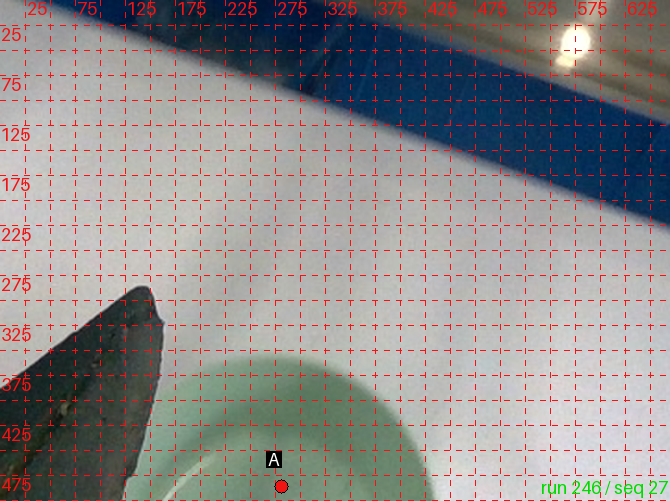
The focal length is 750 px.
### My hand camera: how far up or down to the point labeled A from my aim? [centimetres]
19.1 down

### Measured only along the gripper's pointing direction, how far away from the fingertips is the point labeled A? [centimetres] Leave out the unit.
10.8

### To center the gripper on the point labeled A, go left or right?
left

